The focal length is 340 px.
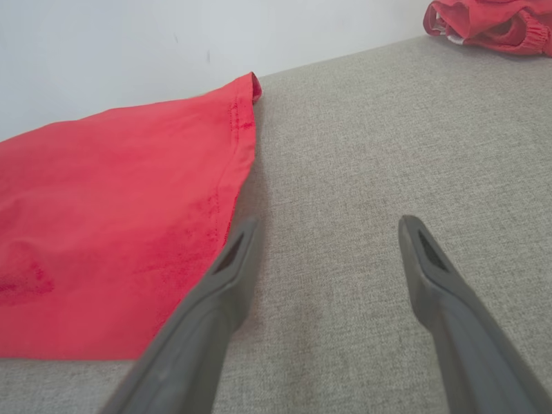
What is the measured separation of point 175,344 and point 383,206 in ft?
0.45

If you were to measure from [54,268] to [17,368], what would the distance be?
0.165ft

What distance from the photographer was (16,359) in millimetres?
188

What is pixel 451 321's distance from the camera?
6.8 cm

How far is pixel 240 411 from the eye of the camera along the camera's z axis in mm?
132

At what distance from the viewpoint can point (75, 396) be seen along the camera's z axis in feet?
0.53

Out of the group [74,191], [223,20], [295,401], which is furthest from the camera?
[223,20]

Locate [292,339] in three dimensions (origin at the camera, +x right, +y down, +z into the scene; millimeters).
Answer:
(7, 57, 144)

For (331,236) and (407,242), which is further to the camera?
(331,236)

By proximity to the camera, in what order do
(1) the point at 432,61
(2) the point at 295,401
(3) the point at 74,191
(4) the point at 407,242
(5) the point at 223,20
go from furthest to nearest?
(5) the point at 223,20 > (1) the point at 432,61 > (3) the point at 74,191 > (2) the point at 295,401 > (4) the point at 407,242

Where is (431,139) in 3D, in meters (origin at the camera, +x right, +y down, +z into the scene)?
(0.100, -0.044, 0.206)

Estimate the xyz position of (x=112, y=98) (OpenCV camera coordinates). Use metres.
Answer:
(-0.258, -0.174, 0.604)

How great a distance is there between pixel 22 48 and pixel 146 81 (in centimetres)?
17.3

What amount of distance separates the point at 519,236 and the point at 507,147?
69 millimetres

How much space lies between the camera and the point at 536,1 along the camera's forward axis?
0.23m

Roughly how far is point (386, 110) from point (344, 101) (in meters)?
0.04

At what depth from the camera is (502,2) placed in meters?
0.25

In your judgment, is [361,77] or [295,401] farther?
[361,77]

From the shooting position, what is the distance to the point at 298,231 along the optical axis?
7.27 inches

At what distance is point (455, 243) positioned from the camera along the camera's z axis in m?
0.15

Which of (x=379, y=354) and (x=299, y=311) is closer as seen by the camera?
(x=379, y=354)

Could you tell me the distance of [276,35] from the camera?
0.53 meters

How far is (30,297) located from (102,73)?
48.3 centimetres
